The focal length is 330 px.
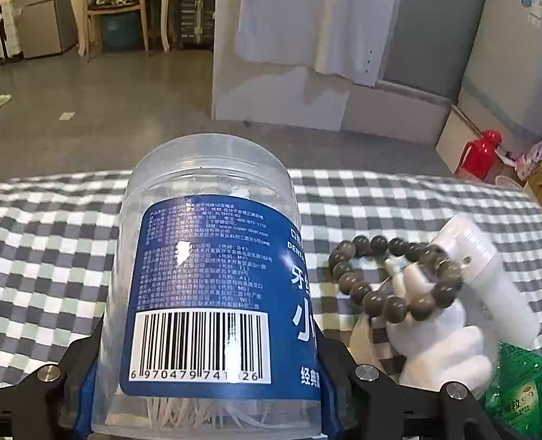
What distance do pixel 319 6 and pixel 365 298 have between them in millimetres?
1258

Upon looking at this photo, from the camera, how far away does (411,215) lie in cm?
22.5

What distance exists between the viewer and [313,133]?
145.7 cm

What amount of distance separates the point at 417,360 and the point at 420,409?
68 mm

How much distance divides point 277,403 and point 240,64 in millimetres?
1348

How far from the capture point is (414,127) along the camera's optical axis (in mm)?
1549

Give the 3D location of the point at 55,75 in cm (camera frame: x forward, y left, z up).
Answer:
(171.5, 141.1, 101.4)

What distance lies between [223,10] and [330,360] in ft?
4.225

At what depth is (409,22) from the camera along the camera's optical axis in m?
1.178

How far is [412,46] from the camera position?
126.2 centimetres

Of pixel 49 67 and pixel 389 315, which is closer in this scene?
pixel 389 315

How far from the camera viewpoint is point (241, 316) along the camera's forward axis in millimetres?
74

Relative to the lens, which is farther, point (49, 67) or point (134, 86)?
point (49, 67)

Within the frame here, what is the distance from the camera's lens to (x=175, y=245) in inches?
3.19

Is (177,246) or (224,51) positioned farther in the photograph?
(224,51)

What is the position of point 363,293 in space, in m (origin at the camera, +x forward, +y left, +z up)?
(0.155, -0.046, -0.035)

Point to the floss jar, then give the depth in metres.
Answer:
(214, 288), 0.076 metres

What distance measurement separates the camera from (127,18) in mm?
1946
